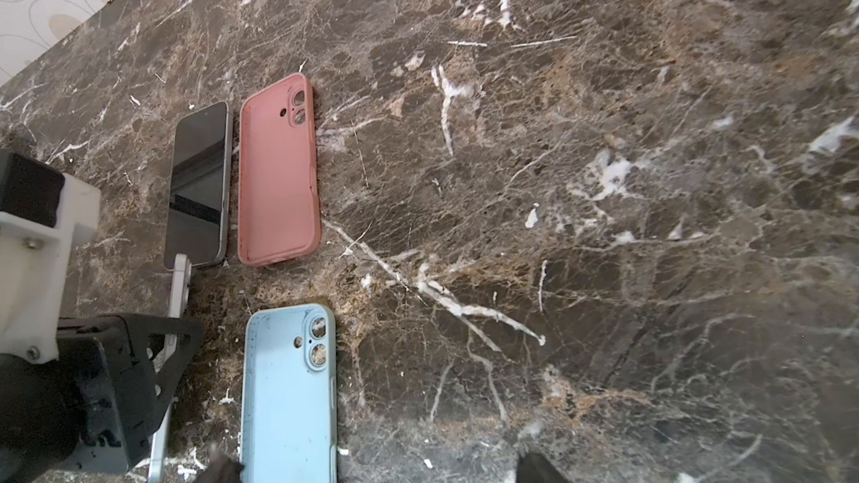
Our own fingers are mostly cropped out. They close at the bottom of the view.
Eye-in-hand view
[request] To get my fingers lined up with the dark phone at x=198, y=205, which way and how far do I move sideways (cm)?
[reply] Left by 16.5 cm
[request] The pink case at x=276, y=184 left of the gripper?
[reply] Yes
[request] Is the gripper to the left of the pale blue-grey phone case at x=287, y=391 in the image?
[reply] No
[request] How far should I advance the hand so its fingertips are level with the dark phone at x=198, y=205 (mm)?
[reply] 261 mm
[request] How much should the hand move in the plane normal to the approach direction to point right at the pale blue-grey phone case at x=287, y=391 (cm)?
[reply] Left by 6.5 cm; down by 10.7 cm
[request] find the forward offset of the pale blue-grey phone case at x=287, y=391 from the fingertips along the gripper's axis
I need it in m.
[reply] 0.136 m
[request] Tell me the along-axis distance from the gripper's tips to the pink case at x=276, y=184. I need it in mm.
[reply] 243 mm
